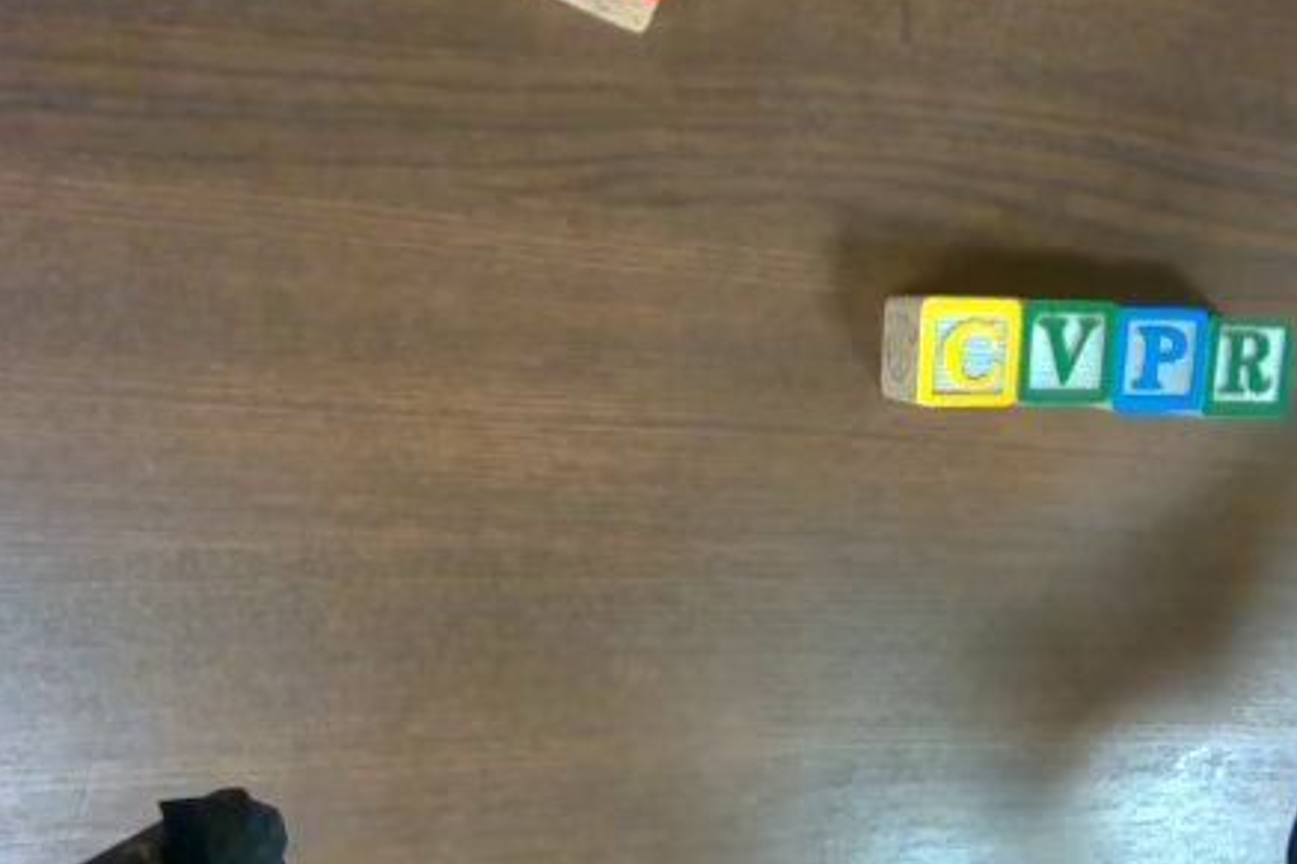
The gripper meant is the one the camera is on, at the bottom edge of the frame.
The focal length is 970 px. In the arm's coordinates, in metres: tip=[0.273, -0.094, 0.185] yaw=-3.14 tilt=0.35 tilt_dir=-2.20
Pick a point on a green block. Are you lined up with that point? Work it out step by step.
Green block: pixel (1069, 331)
Spot straight below the gripper: (612, 499)
Offset right in the picture ≈ 0.128 m
Offset up in the picture ≈ 0.051 m
Picture right, in the arm's axes = (cos(yaw), sin(yaw)) = (cos(-3.14), sin(-3.14)) = (-1.000, -0.002)
Picture up, in the arm's axes = (-sin(yaw), cos(yaw)) = (0.002, -1.000)
Move = offset right × picture right + offset up × picture up = 0.128 × (-1.000, -0.002) + 0.051 × (0.002, -1.000) = (-0.128, -0.051) m
Target = tip + move = (0.273, -0.094) + (-0.128, -0.051) = (0.145, -0.145) m
Length of the move = √((-0.128)² + (-0.051)²) = 0.138 m
Lined up (within 0.02 m)? 0.138 ≥ 0.02, so no
